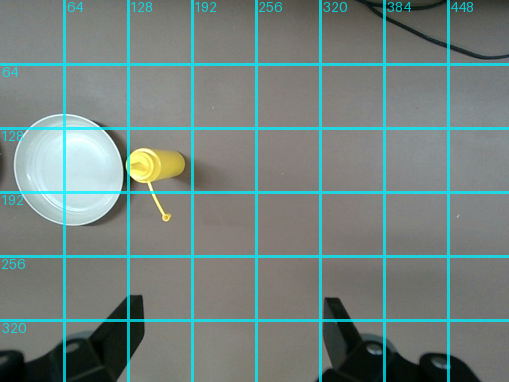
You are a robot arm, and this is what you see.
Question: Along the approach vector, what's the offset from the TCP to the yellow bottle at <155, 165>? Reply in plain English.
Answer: Along where the gripper points, the separation between its tips and the yellow bottle at <155, 165> is 28.8 cm.

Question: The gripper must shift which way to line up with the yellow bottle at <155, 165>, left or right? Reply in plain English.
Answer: The yellow bottle at <155, 165> is positioned to the gripper's left.

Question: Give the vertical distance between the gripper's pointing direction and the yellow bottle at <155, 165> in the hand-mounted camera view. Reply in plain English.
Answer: In the gripper's frame, the yellow bottle at <155, 165> sits relative to its pointing line, up or down, at 6.6 cm up.

